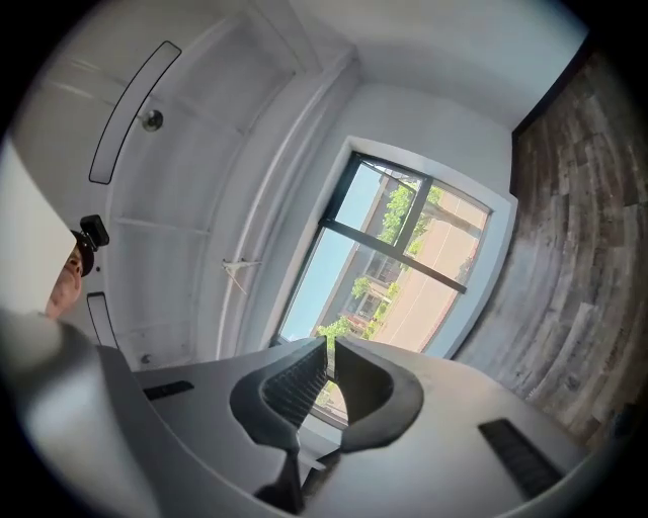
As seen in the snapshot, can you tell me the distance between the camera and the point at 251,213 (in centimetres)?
98.9

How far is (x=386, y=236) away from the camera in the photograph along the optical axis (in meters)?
1.442

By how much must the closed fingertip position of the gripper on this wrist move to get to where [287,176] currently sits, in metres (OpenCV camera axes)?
(-0.290, -0.722, 0.988)

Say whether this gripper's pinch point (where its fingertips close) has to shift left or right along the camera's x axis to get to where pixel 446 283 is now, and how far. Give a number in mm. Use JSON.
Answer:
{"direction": "right", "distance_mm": 1135}

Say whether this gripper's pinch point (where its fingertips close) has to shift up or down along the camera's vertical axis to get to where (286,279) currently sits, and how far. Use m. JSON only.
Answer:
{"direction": "down", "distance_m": 0.130}

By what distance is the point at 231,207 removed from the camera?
5.018 ft

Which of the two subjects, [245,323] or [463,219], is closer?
[463,219]

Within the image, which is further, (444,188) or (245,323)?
(245,323)

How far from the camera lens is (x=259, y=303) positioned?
5.026 feet

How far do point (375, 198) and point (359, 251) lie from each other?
22.79 inches

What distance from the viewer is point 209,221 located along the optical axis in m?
1.687

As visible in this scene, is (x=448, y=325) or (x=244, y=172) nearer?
(x=448, y=325)

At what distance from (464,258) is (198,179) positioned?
3.004m

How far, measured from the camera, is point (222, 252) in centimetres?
157.8

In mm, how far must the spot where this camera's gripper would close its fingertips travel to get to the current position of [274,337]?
2105

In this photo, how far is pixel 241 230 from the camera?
3.282 feet

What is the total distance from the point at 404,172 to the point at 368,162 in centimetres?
39.9

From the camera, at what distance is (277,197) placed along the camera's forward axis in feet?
3.722

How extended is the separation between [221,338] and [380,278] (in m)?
1.669

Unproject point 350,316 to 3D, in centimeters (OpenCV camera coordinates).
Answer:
(28.3, 59.6, 159.3)

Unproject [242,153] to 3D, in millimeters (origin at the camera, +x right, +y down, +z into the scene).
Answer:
(-996, -1312, 1491)

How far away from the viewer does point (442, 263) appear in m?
1.266

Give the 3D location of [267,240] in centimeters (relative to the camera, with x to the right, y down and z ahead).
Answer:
(-51.6, -19.1, 132.9)

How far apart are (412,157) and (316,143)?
34.32 inches

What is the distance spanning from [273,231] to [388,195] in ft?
3.957
